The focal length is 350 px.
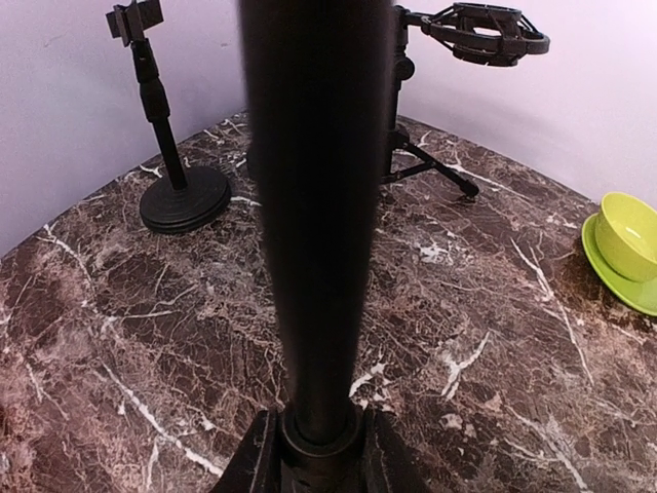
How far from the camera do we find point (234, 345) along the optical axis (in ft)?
0.848

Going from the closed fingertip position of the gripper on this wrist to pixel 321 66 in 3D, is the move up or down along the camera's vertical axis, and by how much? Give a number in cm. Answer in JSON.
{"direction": "up", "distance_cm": 6.5}

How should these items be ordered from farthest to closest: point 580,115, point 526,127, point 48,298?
1. point 526,127
2. point 580,115
3. point 48,298

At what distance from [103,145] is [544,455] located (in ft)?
2.019

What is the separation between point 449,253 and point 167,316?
260mm

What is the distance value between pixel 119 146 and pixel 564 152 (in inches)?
25.52

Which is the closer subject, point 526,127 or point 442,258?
point 442,258

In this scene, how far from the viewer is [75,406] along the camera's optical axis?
21.4 cm

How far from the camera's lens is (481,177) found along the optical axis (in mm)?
407

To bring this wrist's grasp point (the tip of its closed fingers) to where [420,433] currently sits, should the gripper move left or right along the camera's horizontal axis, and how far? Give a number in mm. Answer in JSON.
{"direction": "right", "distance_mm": 67}

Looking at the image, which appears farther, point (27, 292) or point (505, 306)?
point (27, 292)

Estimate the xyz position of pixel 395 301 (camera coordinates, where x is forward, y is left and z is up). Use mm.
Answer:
(284, -63, -45)

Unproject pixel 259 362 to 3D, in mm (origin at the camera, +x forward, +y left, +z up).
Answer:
(248, 44, -85)

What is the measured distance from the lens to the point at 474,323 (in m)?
0.265

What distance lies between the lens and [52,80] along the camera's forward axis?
33.2 centimetres

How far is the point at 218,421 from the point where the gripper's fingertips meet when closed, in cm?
15.6

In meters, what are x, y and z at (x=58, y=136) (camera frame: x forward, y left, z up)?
(0.373, 0.357, 0.152)

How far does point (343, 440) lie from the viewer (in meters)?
0.074

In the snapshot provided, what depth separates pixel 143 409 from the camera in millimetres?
218

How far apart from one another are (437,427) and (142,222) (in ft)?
1.166

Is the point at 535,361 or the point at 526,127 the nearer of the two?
the point at 535,361

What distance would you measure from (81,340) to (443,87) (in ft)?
1.852

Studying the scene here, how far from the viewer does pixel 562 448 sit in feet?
0.598

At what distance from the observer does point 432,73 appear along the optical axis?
477 mm

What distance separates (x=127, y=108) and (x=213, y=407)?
438 mm

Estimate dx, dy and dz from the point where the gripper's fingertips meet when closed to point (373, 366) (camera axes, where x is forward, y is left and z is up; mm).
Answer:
(151, -39, -34)

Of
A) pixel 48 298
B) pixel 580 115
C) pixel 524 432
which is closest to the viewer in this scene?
pixel 524 432
